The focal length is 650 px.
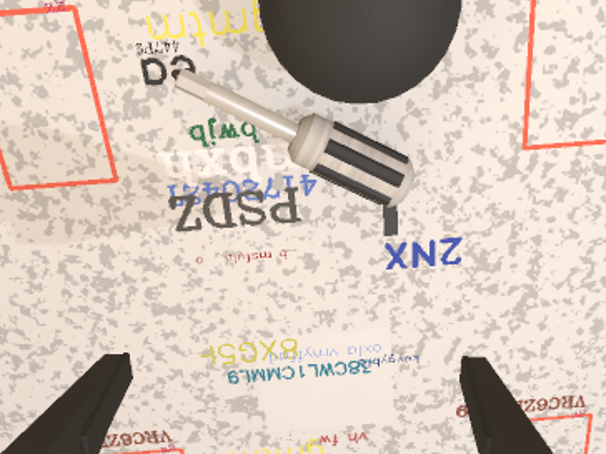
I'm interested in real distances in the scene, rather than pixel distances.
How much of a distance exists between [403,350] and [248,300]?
0.068 m

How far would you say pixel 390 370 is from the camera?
10.72 inches

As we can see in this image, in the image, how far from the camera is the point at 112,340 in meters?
0.268

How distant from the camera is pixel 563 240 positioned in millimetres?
247

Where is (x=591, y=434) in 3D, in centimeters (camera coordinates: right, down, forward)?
(13.2, 9.5, 28.5)

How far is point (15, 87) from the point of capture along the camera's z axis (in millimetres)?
228

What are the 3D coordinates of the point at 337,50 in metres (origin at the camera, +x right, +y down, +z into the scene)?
(0.009, -0.044, 0.168)

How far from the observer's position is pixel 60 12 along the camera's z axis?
0.718 feet

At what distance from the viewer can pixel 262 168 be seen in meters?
0.238

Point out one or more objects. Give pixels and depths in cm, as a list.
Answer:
- screwdriver (318, 145): 21.5 cm

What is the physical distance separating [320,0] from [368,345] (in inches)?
5.85

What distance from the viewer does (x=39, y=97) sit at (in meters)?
0.230

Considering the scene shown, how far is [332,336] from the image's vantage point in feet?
0.872
